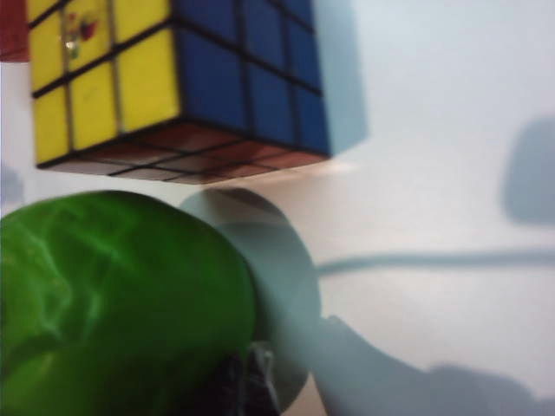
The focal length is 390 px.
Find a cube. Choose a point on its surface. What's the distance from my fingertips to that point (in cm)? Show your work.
Where the fingertips would meet: at (245, 360), depth ~ 9.6 cm
Cube: at (178, 91), depth ~ 7.2 cm
Forward = object depth - fingertip depth = 7.2 - 9.6 = -2.4 cm
Right of the fingertips ~ -1.0 cm
Down from the fingertips ~ -5.8 cm
Total distance = sqrt(forward**2 + right**2 + down**2) = sqrt((-2.4)**2 + (-1.0)**2 + (-5.8)**2) = 6.4 cm
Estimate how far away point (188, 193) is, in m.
0.156
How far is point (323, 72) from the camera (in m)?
0.122
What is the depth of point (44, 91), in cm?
9.8
